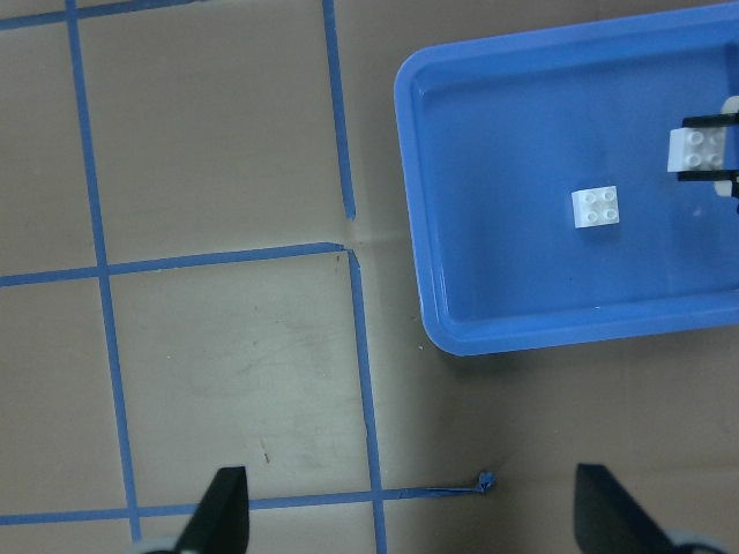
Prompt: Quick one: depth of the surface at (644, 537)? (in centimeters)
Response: Roughly 11.1 centimeters

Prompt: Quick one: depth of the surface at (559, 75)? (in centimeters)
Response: Roughly 47.5 centimeters

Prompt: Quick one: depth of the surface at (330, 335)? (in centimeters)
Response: Roughly 50.3 centimeters

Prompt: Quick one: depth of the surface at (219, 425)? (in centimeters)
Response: Roughly 51.4 centimeters

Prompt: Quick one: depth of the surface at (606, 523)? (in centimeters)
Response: Roughly 12.5 centimeters

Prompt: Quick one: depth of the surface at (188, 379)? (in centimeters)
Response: Roughly 51.3 centimeters

